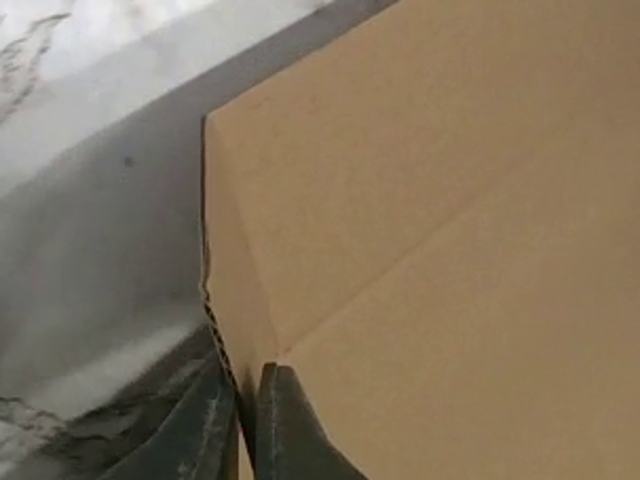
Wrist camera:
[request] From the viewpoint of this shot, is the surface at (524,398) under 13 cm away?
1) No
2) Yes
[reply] 1
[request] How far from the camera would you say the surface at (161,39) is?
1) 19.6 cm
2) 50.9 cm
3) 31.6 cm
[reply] 1
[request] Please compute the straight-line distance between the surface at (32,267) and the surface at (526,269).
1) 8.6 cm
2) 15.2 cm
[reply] 2
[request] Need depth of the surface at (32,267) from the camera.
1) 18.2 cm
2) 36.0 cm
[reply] 1
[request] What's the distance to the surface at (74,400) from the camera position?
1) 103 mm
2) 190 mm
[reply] 2
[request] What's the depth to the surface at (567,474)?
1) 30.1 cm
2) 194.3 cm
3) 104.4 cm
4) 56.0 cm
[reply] 1
